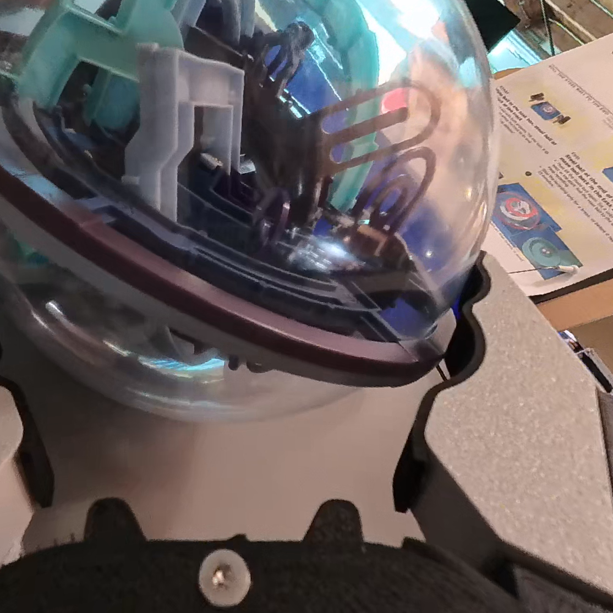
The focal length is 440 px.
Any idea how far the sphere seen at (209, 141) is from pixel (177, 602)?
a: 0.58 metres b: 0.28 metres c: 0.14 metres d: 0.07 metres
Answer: d
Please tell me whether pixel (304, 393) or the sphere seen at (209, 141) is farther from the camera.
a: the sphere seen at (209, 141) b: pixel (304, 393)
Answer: b
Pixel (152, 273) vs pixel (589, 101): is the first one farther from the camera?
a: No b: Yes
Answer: a
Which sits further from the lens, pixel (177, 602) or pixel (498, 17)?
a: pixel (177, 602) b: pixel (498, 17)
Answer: b
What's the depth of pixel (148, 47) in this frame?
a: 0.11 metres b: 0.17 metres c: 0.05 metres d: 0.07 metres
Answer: d
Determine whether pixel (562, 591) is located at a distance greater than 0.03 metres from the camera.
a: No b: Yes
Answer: b
